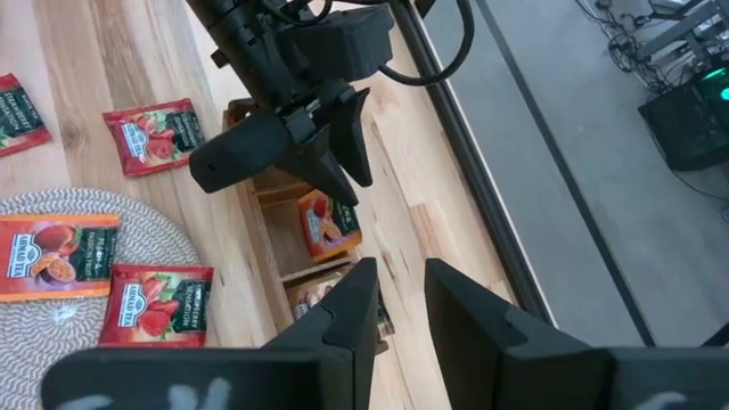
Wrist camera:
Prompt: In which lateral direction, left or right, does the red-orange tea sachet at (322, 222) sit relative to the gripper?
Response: left

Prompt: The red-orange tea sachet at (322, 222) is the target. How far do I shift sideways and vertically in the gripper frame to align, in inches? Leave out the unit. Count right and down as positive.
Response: -2.0, 3.0

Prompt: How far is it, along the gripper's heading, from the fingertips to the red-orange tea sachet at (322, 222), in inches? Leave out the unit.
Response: 8.5

